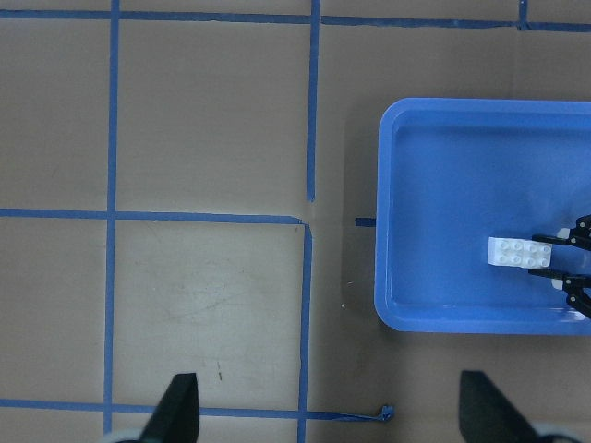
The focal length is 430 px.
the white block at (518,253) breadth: 3 cm.
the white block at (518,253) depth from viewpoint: 50 cm.
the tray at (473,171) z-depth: 51 cm.
